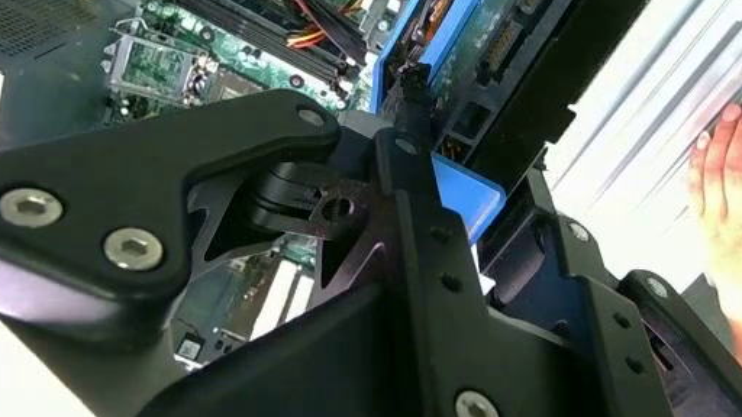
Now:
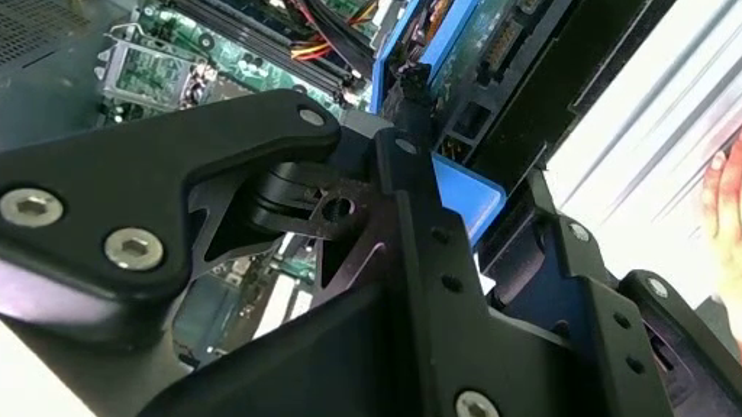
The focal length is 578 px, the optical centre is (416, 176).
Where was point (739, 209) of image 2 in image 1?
[724, 186]
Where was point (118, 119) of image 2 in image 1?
[124, 111]
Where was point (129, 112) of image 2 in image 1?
[135, 104]
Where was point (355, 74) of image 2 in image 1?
[350, 62]
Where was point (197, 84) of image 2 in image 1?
[199, 76]
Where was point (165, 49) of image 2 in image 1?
[168, 43]
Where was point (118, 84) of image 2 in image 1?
[123, 77]
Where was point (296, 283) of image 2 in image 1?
[298, 268]
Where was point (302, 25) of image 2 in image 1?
[297, 16]
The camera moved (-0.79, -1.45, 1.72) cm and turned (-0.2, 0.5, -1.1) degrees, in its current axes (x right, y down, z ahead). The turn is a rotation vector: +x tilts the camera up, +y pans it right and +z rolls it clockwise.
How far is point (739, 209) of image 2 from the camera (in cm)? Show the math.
Match in image 1: (724, 186)
Lens distortion: small
Corrected for the turn = (724, 186) rotated by (0.2, -0.5, 1.1) degrees = (717, 190)
Disparity in x = 717 − 739 = -22 px
Pixels from centre = 717 − 416 = 301 px
Depth = (focal length × move right − pixels from centre × move ahead) / disparity = (578 × (-0.79) − 301 × 1.72) / (-22) = (-456.62 − 517.72) / (-22) = -974.34 / (-22) = 44.3 cm
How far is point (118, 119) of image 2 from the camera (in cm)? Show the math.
Match in image 1: (124, 111)
Lens distortion: small
Corrected for the turn = (124, 111) rotated by (0.2, -0.5, 1.1) degrees = (119, 103)
Disparity in y = 103 − 119 = -16 px
Pixels from centre = 103 − 176 = -73 px
Depth = (focal length × move down − pixels from centre × move ahead) / disparity = (578 × (-1.45) − (-73) × 1.72) / (-16) = (-838.1 − (-125.56)) / (-16) = -712.54 / (-16) = 44.5 cm
